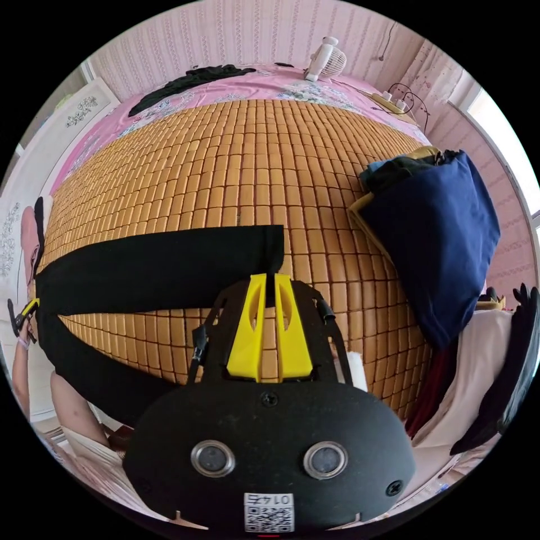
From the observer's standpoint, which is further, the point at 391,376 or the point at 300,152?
the point at 300,152

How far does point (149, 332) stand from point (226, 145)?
408 mm

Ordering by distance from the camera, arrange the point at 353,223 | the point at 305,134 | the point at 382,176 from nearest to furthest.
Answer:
the point at 382,176
the point at 353,223
the point at 305,134

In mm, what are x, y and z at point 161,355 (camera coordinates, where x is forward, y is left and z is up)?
(200, 181, -132)

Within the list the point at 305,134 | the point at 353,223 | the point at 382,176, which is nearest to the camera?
the point at 382,176

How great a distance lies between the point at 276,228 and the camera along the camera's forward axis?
0.795 ft

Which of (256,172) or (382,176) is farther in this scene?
(256,172)

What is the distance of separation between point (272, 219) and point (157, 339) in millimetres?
275

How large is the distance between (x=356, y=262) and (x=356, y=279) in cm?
2.8

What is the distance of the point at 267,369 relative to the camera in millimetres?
204

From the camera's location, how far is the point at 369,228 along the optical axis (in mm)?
226

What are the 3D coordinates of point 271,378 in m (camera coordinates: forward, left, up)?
(0.202, 0.000, -0.151)

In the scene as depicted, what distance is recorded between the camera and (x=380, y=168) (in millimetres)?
186

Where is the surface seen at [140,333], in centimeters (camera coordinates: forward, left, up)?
(20.5, 22.6, -10.2)

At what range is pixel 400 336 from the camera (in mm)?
218

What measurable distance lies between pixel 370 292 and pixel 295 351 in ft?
0.732

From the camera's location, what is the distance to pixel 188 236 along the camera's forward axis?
0.233 meters

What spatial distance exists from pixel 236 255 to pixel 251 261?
2.4 cm

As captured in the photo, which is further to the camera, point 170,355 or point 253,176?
point 253,176

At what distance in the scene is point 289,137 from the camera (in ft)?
0.959

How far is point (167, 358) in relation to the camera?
20.0cm

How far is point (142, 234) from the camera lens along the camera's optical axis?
24.0 cm

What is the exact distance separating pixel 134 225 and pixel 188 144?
0.788 feet
